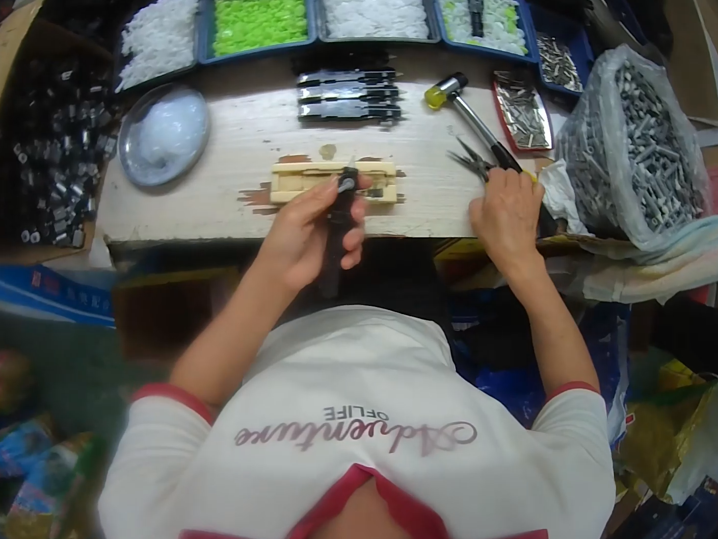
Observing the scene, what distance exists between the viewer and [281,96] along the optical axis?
1.115 ft

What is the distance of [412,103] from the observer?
1.152 ft

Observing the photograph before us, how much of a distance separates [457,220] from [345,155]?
0.15m

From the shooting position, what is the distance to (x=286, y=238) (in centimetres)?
25.9

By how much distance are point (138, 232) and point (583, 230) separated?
610 mm

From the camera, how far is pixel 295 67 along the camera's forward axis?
1.056 feet

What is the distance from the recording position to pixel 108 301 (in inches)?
25.43

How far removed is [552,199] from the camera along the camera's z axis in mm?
348

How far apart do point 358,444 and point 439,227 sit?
0.26 metres

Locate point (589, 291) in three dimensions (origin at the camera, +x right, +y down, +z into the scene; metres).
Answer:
(0.377, 0.041, 0.408)

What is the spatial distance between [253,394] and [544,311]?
29.7 centimetres

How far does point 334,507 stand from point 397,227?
0.957 ft

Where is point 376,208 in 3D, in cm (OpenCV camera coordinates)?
(2.1, -6.9, 35.1)

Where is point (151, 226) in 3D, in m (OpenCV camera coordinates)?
(-0.268, -0.054, 0.342)

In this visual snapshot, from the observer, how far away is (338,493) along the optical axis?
0.17 meters

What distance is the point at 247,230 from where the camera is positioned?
352 millimetres

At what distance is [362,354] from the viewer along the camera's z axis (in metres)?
0.30

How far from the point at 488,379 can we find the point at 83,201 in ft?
3.13
